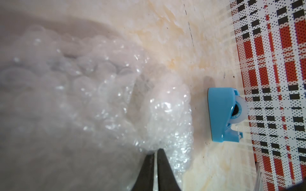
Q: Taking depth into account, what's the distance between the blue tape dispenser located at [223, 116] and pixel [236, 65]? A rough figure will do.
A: around 31cm
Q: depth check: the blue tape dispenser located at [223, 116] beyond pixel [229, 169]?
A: no
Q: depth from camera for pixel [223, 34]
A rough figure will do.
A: around 33cm
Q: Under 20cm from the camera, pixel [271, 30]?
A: no
